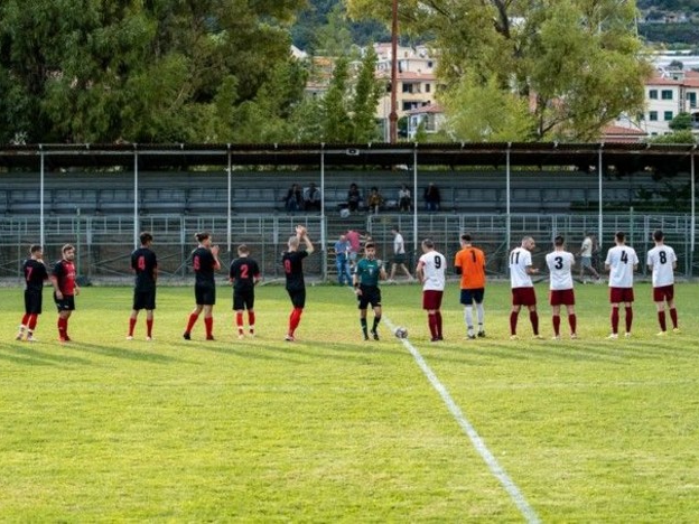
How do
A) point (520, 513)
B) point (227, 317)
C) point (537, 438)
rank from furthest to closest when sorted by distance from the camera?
point (227, 317), point (537, 438), point (520, 513)

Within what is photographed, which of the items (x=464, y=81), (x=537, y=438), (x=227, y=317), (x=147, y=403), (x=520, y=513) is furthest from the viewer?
(x=464, y=81)

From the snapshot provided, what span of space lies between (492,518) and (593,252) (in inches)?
1544

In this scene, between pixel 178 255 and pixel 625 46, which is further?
pixel 625 46

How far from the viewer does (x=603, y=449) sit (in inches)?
568

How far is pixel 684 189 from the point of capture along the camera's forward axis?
58556 millimetres

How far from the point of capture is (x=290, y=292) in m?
25.9

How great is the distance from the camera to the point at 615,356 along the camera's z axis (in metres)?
22.9

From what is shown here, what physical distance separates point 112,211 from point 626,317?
33.4 meters

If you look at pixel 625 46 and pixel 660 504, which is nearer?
pixel 660 504

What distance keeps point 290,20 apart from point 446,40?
7.90 m

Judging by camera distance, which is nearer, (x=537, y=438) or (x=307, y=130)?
(x=537, y=438)

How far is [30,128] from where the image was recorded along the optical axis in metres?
61.0

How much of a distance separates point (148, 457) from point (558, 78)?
61.5m

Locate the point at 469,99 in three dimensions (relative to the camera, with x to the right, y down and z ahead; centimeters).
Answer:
(560, -758, 7080)

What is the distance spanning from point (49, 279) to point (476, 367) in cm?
890

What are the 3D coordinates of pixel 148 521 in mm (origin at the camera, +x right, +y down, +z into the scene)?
(-1516, 1956, 11489)

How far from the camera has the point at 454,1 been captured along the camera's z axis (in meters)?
76.0

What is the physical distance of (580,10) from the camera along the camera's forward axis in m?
75.2

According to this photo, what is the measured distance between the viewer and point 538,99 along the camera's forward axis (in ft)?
249

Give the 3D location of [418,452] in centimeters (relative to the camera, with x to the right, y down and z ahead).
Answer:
(65, 180, 1435)

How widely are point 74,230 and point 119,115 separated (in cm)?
920

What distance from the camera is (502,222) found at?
54.5 m
